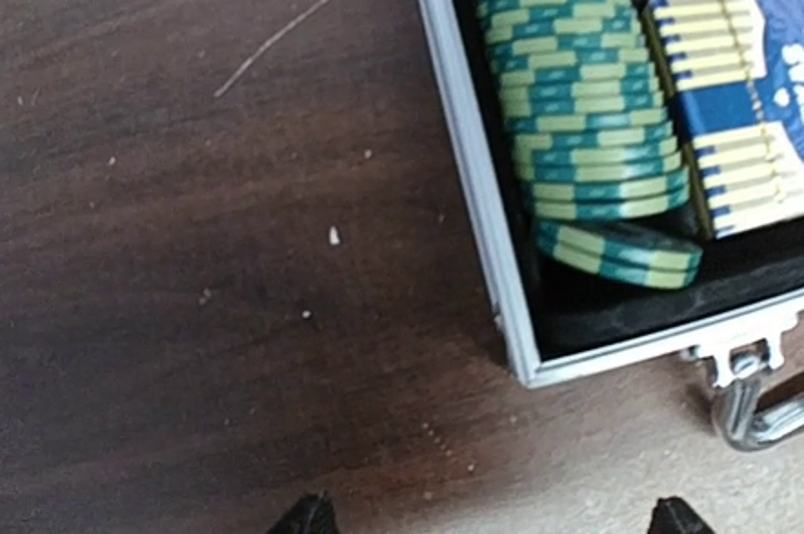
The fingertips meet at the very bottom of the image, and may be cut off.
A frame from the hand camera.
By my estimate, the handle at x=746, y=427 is 145 mm from the camera.
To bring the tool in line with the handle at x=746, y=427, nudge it right.
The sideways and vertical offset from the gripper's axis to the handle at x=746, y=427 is 68 mm to the right and 24 mm down.
